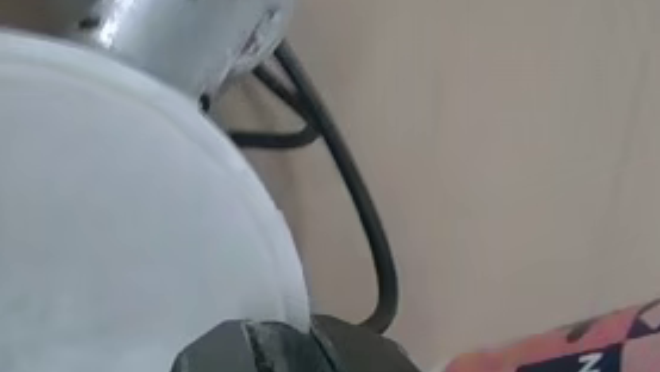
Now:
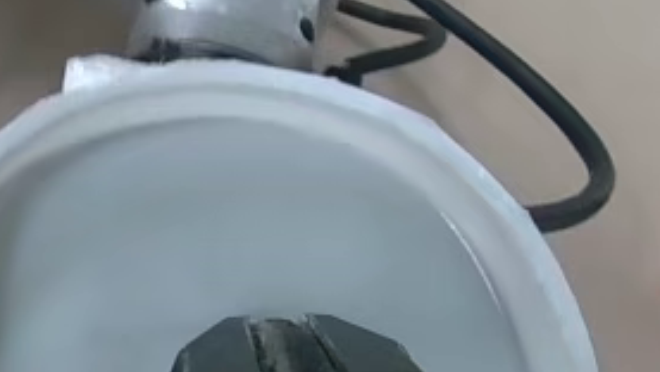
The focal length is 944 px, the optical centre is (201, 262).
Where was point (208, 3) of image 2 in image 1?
[131, 51]
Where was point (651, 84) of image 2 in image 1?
[464, 214]
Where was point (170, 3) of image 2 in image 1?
[99, 36]
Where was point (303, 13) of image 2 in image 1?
[206, 88]
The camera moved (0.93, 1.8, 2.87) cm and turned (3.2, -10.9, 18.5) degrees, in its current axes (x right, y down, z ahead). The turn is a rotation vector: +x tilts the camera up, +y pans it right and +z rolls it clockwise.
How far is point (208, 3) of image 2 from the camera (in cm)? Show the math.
Same point in image 1: (131, 51)
Lens distortion: small
With the camera's turn undone = (131, 51) rotated by (-3.2, 10.9, -18.5) degrees = (254, 109)
Parallax in y = 109 − 3 = 106 px
Pixels from centre = 109 − 262 = -153 px
Depth = (focal length × move down − pixels from centre × move ahead) / parallax = (944 × 1.8 − (-153) × 2.87) / 106 = (1699.2 − (-439.11)) / 106 = 2138.31 / 106 = 20.2 cm
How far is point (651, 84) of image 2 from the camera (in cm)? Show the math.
Same point in image 1: (464, 214)
Lens distortion: small
With the camera's turn undone = (464, 214) rotated by (-3.2, 10.9, -18.5) degrees = (643, 148)
Parallax in y = 148 − 84 = 64 px
Pixels from centre = 148 − 262 = -114 px
Depth = (focal length × move down − pixels from centre × move ahead) / parallax = (944 × 1.8 − (-114) × 2.87) / 64 = (1699.2 − (-327.18)) / 64 = 2026.38 / 64 = 31.7 cm
